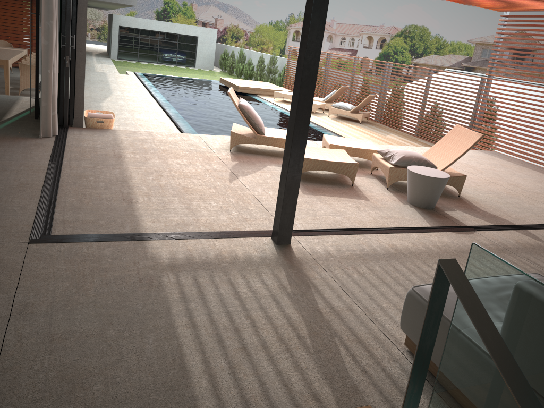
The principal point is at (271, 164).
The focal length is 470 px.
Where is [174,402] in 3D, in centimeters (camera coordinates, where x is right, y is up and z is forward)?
(-42, -103, 204)

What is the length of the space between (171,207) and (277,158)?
8.50ft

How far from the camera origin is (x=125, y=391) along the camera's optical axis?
2059mm

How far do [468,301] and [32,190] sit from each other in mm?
3867

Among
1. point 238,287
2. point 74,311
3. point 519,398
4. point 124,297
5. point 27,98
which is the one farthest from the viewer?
point 27,98

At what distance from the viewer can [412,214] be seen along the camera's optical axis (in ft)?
16.5

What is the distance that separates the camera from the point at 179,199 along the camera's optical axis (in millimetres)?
4504

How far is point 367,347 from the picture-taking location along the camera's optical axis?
103 inches

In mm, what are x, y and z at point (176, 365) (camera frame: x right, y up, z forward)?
(-463, -968, 2265)

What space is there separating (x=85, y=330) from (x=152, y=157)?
11.6ft

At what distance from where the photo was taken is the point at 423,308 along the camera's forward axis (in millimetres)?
2457

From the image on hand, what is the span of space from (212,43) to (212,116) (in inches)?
892

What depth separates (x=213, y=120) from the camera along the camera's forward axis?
1047cm

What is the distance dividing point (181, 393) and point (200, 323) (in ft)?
1.75

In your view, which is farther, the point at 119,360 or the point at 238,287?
the point at 238,287

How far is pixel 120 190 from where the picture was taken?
178 inches

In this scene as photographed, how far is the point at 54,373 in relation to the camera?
211 centimetres

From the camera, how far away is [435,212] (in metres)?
5.20

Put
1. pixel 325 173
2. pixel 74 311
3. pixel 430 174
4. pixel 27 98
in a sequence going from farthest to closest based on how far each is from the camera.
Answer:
pixel 27 98 → pixel 325 173 → pixel 430 174 → pixel 74 311

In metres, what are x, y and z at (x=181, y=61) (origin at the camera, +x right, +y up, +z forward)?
(-6.15, 7.01, 32.05)

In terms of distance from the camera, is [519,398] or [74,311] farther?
[74,311]

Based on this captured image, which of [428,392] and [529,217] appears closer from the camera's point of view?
[428,392]

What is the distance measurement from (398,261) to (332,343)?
1.38 metres
